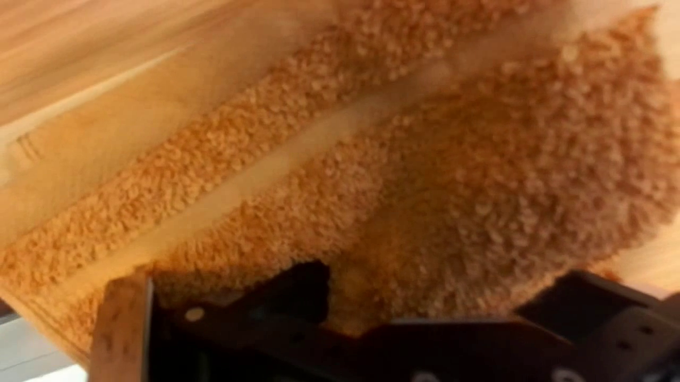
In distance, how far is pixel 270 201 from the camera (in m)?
0.117

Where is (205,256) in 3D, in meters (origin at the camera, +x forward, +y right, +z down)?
(0.120, -0.041, 0.020)

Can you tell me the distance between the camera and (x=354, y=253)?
0.125 meters

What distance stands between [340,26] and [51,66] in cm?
7.7

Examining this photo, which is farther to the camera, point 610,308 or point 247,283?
point 247,283

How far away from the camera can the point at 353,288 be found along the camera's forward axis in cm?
12.5

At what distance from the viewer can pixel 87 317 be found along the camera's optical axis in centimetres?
12.7

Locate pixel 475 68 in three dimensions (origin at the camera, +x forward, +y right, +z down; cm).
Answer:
(10.3, 3.6, -3.3)

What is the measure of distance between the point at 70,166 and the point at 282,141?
6.4 centimetres

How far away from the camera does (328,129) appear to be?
11.1 centimetres

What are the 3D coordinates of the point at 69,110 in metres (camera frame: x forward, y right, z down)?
(0.108, -0.075, -0.022)

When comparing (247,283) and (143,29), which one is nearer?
(143,29)

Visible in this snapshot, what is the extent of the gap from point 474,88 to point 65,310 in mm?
142

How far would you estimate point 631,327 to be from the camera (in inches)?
3.25

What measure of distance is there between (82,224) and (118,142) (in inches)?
1.13

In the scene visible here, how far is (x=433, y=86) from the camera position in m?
0.106

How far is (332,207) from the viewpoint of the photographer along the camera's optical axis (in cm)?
11.7

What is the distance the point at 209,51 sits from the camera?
4.06 inches

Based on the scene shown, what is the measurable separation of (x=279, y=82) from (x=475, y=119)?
54 mm
